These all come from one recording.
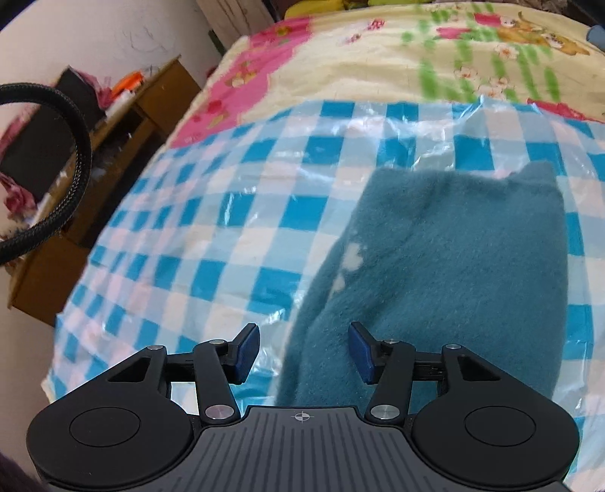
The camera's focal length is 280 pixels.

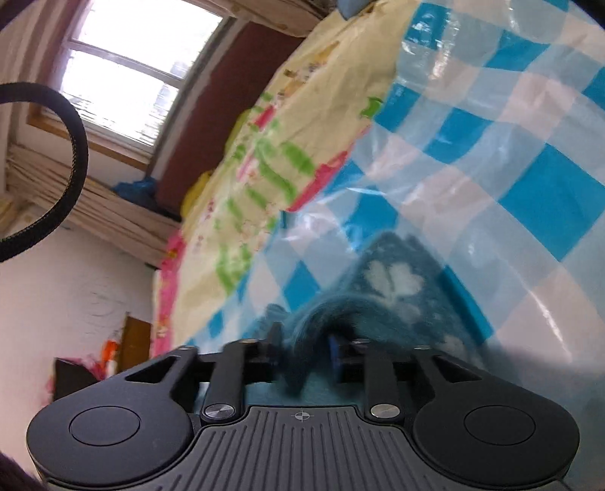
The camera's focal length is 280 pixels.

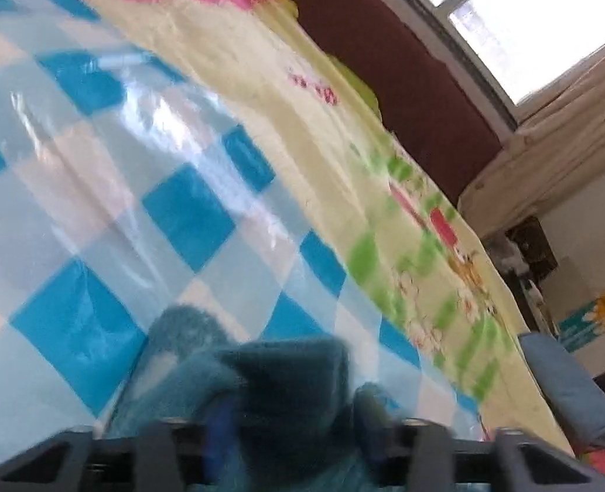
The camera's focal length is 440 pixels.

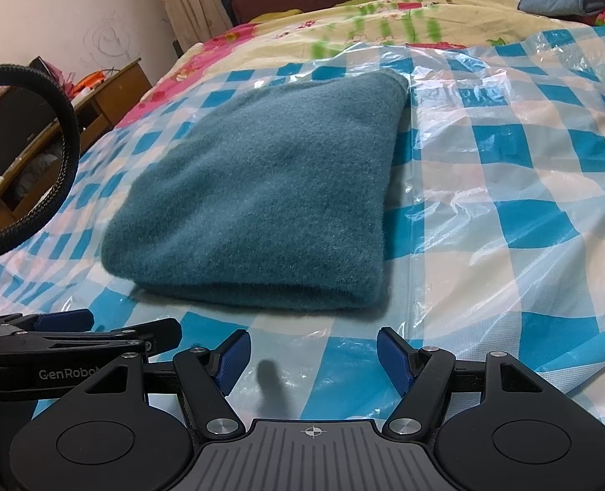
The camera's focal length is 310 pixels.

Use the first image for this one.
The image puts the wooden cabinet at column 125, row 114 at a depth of 94.4cm.
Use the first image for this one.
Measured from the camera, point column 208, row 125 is 65.9cm away.
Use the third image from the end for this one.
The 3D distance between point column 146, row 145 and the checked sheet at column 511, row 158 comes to 246.5cm.
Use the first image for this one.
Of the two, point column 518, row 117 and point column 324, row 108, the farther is point column 324, row 108.
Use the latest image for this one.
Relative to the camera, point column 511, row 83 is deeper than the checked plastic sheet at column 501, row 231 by 11.5cm.
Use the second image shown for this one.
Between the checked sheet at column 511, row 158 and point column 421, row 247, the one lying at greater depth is point column 421, row 247.
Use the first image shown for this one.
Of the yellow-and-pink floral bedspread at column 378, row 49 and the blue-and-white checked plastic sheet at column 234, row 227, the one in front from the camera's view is the blue-and-white checked plastic sheet.
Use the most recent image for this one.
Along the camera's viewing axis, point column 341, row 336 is 17.1cm out.
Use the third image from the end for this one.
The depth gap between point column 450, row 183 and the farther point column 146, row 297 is 188.0cm.
